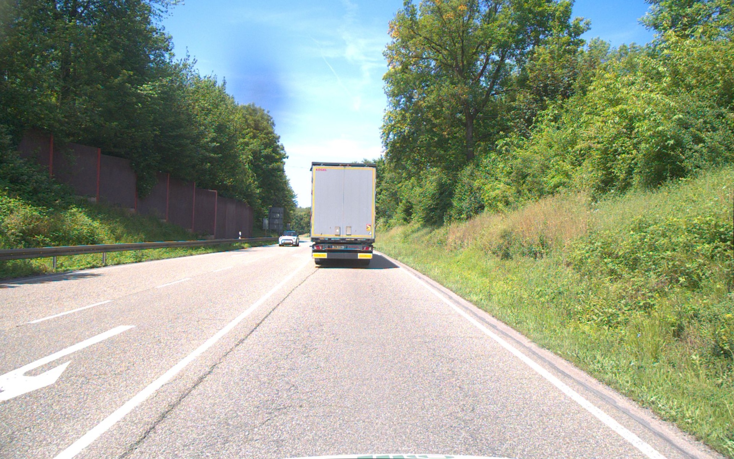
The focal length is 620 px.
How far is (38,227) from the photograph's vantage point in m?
23.3

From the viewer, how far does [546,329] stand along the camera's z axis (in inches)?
359

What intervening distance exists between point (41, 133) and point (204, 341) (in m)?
27.6

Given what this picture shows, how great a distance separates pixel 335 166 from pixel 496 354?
54.7 ft

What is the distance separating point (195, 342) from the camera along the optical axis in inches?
322

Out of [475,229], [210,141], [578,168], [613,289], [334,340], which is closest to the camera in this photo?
[334,340]

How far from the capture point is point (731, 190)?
1040 cm

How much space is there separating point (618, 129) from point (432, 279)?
6939 mm

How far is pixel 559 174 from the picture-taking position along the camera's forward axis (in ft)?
73.5

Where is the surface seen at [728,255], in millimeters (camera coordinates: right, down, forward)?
(4857, 389, 8424)

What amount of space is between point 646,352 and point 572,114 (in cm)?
2091

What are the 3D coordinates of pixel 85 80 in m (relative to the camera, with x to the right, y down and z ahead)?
(-15.50, -7.44, 33.24)

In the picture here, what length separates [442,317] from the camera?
11.0m

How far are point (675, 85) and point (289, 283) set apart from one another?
11222 millimetres

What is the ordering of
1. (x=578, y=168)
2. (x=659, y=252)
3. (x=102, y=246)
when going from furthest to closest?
(x=102, y=246) > (x=578, y=168) > (x=659, y=252)

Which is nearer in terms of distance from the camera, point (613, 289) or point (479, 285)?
point (613, 289)

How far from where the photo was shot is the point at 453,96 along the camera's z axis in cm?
3983

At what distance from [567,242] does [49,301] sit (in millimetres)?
11736

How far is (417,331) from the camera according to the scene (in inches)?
371

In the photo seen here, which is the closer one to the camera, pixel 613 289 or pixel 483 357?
pixel 483 357

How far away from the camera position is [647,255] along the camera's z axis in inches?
375

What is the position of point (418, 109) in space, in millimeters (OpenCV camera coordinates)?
(3120, -7652, 42819)

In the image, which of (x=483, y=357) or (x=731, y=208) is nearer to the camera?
(x=483, y=357)
